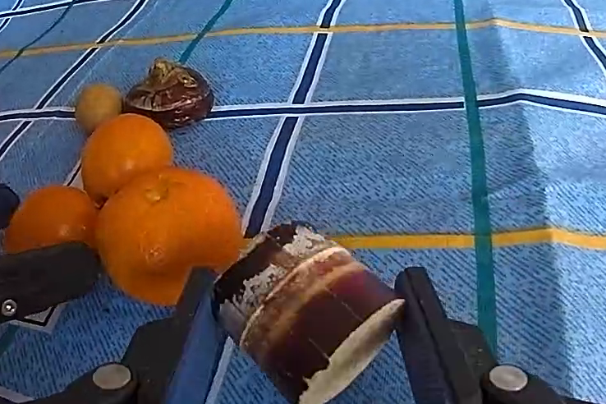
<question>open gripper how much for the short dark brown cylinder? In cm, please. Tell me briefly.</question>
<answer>The width across the short dark brown cylinder works out to 3.6cm.</answer>
